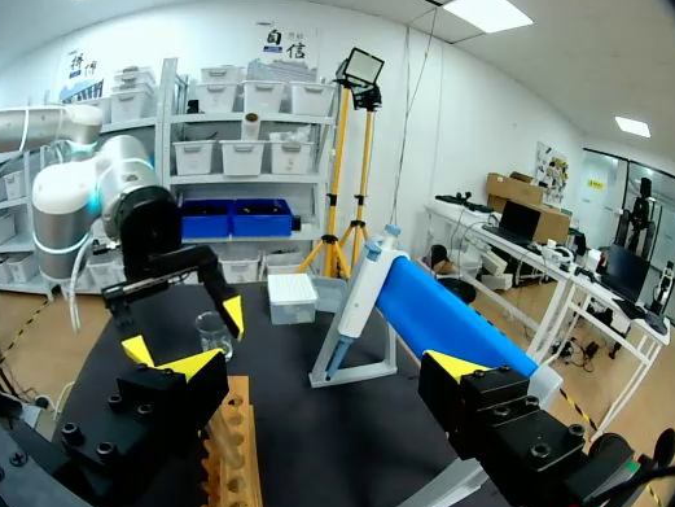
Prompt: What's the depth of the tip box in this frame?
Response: Approximately 23.6 inches

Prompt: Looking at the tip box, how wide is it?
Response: Approximately 4.3 inches

